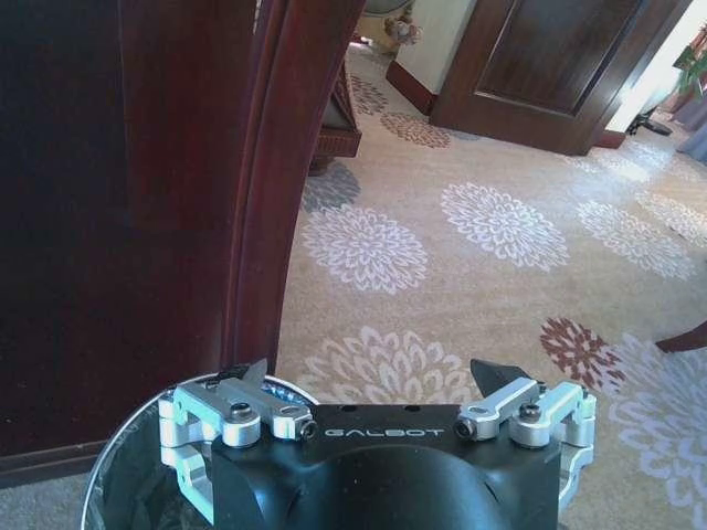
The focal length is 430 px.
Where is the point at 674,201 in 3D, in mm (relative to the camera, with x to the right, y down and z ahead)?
(1524, -310, 2004)

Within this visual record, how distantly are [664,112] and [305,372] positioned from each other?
4.005 meters

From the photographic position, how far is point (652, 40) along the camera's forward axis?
1.766 metres

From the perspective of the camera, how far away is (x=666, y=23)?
1.732m

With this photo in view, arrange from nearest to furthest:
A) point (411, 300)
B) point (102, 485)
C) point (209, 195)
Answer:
point (102, 485) → point (209, 195) → point (411, 300)

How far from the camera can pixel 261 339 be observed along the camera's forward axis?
53.9 centimetres

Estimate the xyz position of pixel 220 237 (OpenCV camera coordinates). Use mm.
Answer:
(-234, -54, 787)

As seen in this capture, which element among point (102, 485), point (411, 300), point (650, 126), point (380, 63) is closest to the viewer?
point (102, 485)

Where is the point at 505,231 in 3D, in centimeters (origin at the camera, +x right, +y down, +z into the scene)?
(48.7, -11.3, 134.1)

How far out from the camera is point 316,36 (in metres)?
0.329

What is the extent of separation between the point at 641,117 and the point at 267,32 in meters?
3.166

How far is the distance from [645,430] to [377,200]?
0.842m

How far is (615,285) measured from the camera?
1282 millimetres

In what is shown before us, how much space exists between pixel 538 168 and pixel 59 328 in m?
1.799

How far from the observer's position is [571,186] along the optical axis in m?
1.785

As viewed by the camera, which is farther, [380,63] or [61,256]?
[380,63]

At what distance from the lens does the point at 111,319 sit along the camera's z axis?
0.655 meters

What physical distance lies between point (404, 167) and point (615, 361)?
2.812ft

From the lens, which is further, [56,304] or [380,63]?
[380,63]

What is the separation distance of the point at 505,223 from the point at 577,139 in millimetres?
1002

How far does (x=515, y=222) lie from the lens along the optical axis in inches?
55.34

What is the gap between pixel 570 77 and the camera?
182.0cm
